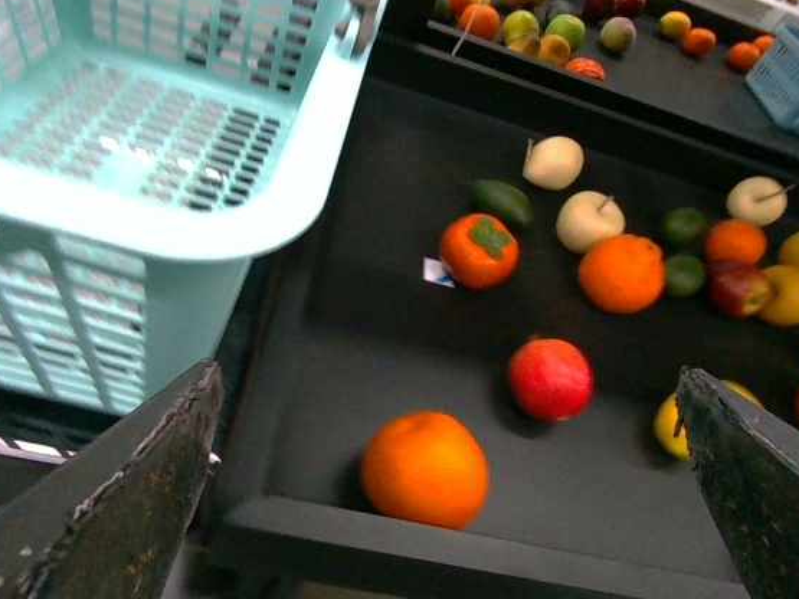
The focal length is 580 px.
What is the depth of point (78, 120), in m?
0.397
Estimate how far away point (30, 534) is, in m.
0.060
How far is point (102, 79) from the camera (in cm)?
42.8
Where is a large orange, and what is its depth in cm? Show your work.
Location: (422, 462)
Endpoints: (363, 455), (486, 477)
Apparent size = √((486 - 363)² + (477 - 455)²) = 125 px
Real size ≈ 9.8 cm
Distance from the camera = focal length · real size / apparent size = 580 · 9.8 / 125 = 45.5 cm
